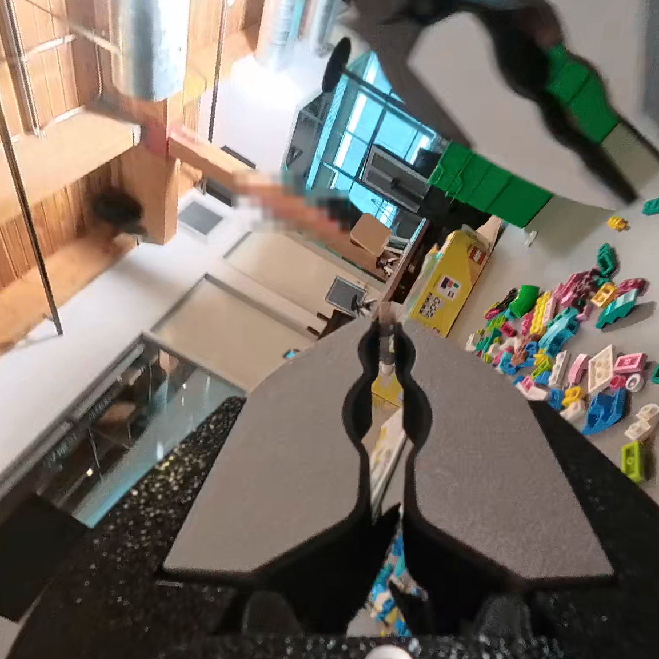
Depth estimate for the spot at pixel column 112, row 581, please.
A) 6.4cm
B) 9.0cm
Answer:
A
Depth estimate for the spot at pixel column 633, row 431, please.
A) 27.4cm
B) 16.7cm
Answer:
B
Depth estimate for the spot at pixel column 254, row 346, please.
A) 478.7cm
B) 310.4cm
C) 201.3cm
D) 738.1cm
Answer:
A
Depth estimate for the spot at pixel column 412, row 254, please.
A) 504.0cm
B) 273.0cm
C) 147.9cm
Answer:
B
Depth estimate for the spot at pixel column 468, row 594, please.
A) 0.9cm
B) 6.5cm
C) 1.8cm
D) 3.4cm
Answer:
B
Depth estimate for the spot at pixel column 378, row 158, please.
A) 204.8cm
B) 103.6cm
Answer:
A
